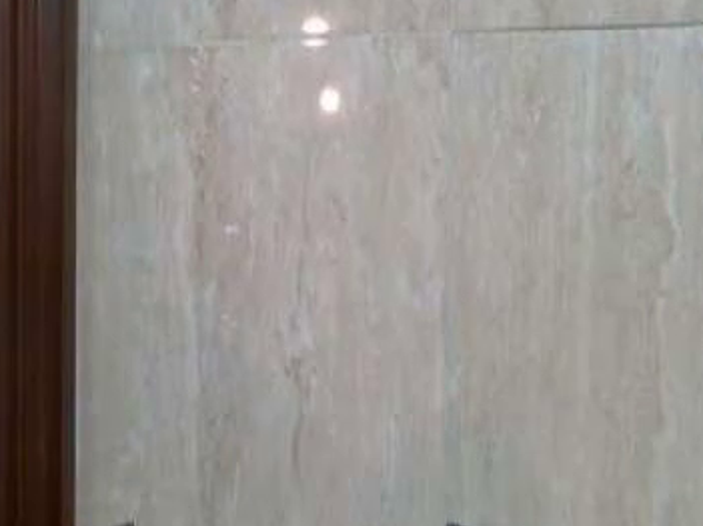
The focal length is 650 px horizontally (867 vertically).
Is distance camera to point (269, 389) smaller than 90 centimeters? Reply YES or NO. Answer: YES.
depth of point (625, 333) Answer: About 42.3 centimeters.
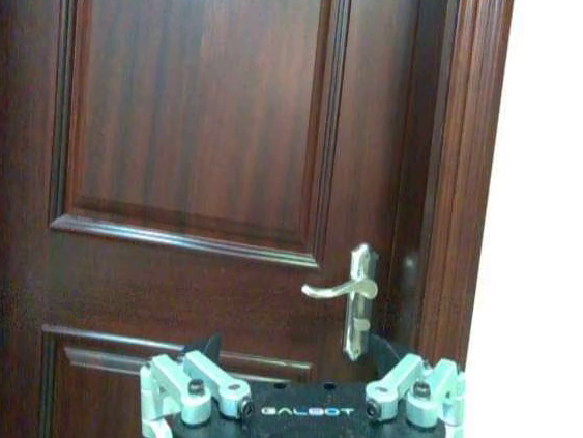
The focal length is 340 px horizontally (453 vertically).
Is distance camera to point (468, 63) smaller than 100 centimeters? Reply YES or NO. Answer: YES.
depth of point (560, 327) Answer: About 49.7 centimeters.
